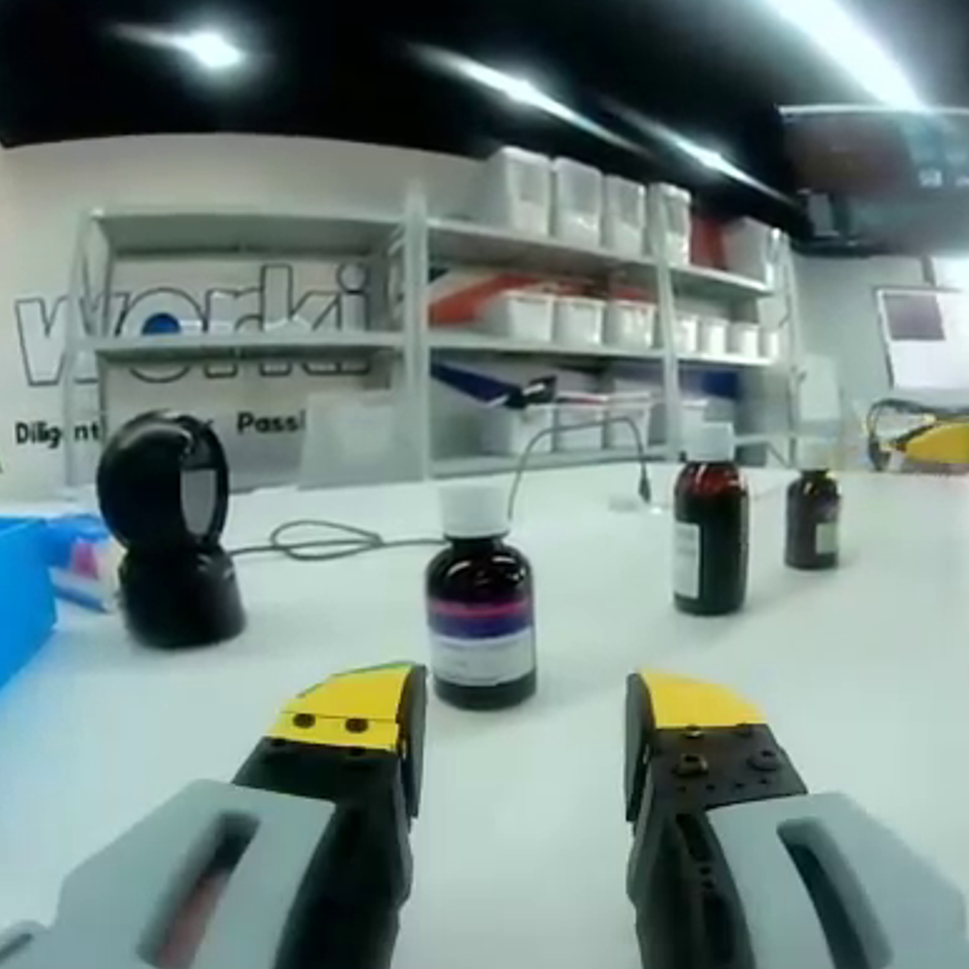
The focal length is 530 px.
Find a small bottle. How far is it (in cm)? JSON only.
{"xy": [476, 582], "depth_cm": 20.7}
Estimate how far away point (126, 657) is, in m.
0.228
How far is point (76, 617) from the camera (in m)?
0.272
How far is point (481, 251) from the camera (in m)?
2.678
